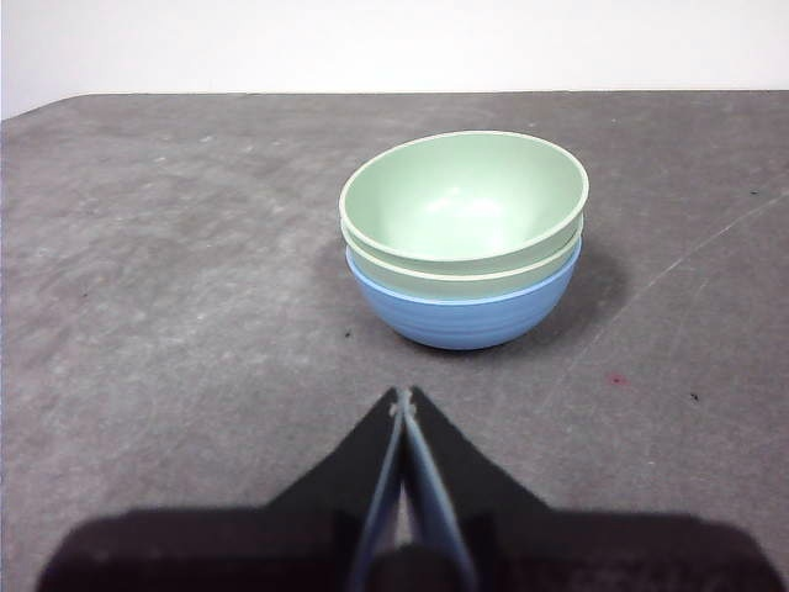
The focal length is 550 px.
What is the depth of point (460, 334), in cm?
29.1
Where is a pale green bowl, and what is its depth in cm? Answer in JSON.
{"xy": [409, 283], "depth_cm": 27.3}
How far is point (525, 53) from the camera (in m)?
0.67
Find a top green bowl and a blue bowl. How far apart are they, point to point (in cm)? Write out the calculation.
Top green bowl: at (461, 202), depth ~ 36.2 cm
Blue bowl: at (477, 323), depth ~ 28.3 cm
Difference across the image ~ 7.5 cm
Depth difference = 36.2 - 28.3 = 7.9 cm
Straight-line distance = sqrt(difference across the image**2 + depth difference**2) = sqrt(7.5**2 + 7.9**2) = 10.9 cm
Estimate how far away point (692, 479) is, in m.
0.24
